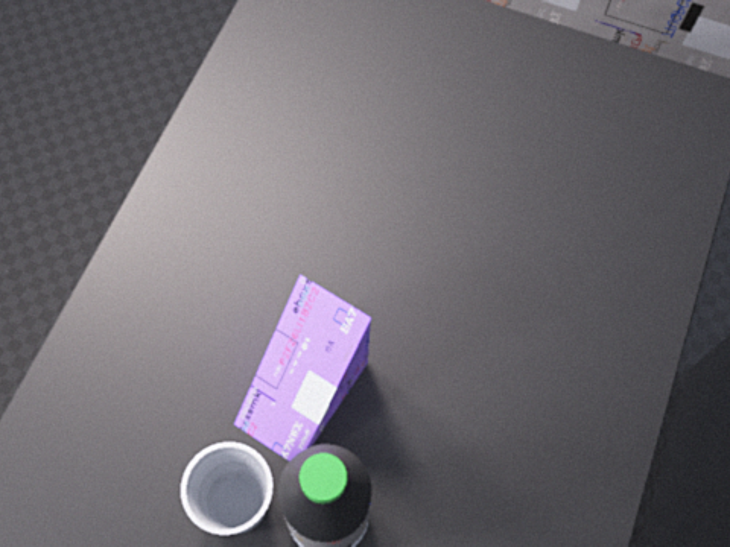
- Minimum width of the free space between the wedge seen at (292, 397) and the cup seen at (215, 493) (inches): 1.1 inches
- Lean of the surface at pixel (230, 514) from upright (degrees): 90°
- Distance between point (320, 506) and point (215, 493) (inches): 7.0 inches
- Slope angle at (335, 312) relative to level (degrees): 46°
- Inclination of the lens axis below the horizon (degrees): 67°
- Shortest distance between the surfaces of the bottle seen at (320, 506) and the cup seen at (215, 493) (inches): 0.4 inches
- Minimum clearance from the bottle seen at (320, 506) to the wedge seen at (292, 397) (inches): 0.7 inches
